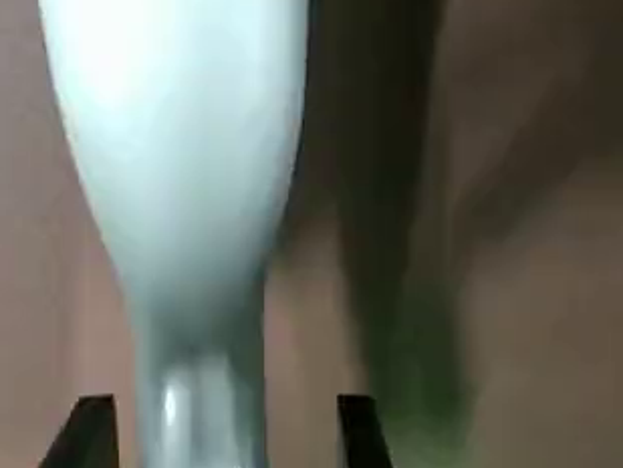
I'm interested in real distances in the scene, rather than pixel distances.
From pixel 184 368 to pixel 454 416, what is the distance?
13.0 cm

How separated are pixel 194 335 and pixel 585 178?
4.53 inches

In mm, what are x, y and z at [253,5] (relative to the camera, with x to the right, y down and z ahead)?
(-8, -32, 106)

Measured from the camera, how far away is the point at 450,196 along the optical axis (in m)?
0.196

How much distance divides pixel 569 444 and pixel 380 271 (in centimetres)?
9.6

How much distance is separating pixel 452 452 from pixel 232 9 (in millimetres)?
184

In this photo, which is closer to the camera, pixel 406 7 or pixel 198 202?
pixel 198 202

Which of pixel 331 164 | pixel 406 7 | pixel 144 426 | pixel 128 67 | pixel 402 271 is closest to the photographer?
pixel 128 67

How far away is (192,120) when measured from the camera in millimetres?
110

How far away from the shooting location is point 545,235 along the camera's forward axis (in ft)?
0.677

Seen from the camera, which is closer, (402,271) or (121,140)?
(121,140)

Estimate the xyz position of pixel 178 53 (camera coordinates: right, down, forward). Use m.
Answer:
(-0.018, -0.025, 0.105)

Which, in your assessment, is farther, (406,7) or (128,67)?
(406,7)

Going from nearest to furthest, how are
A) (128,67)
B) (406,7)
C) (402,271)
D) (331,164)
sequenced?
1. (128,67)
2. (406,7)
3. (331,164)
4. (402,271)

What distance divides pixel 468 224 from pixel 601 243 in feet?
0.123

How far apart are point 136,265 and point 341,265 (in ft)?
0.286

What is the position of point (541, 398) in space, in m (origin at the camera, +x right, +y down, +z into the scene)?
(0.068, 0.048, 0.241)

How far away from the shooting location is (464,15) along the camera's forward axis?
169 mm

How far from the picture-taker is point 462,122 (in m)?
0.185

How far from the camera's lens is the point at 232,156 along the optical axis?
115 millimetres

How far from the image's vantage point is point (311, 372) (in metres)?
0.225

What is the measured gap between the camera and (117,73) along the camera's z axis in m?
0.107

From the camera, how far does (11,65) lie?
6.44 inches
